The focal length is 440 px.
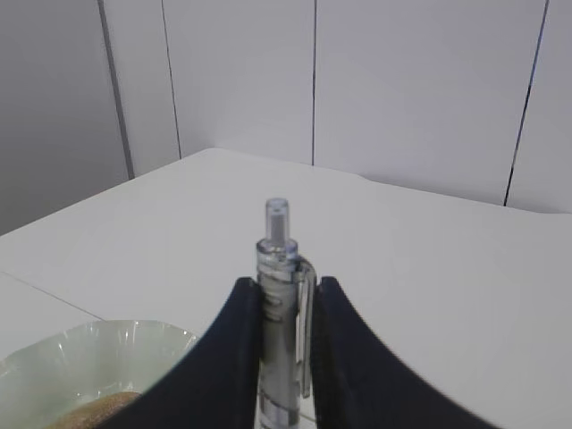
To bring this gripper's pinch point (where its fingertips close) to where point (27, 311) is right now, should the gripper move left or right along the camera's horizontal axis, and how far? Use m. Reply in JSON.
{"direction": "left", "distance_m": 0.323}

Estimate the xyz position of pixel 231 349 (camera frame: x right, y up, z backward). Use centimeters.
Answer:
(-1.0, -2.8, -8.1)

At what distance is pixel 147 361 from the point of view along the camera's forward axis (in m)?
0.428

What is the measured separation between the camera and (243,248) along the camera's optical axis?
68.6 centimetres

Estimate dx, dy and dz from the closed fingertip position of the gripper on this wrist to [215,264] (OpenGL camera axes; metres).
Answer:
(-0.105, -0.073, -0.525)

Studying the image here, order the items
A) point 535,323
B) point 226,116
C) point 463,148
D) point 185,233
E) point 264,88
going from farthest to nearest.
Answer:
point 226,116 > point 264,88 > point 463,148 > point 185,233 > point 535,323

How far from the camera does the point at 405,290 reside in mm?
584

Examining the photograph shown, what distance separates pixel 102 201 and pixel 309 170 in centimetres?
44.3

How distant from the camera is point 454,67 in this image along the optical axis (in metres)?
0.800

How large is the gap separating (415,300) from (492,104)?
1.415 feet

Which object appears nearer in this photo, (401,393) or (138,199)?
(401,393)

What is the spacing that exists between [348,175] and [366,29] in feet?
0.989

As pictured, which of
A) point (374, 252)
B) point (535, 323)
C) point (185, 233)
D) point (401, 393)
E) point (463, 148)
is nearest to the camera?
point (401, 393)

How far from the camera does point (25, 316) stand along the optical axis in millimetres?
541

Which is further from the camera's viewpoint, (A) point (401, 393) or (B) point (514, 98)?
(B) point (514, 98)

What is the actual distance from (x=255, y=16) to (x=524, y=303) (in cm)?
74.9

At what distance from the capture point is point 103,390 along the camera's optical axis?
0.421 metres

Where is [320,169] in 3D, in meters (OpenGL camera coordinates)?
(0.076, 0.065, -1.011)

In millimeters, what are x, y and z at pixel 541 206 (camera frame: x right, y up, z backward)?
(472, -18, -822)

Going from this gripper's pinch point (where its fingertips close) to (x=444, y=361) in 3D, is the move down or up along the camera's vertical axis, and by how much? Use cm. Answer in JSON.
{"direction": "down", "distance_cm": 14.8}

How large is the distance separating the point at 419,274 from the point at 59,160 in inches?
37.08

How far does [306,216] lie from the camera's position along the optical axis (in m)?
0.787

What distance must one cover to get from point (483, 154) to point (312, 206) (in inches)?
13.28

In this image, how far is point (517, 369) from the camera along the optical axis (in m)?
0.454

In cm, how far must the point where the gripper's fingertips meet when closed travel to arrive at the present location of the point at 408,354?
40.5

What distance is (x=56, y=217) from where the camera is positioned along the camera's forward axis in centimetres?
80.1
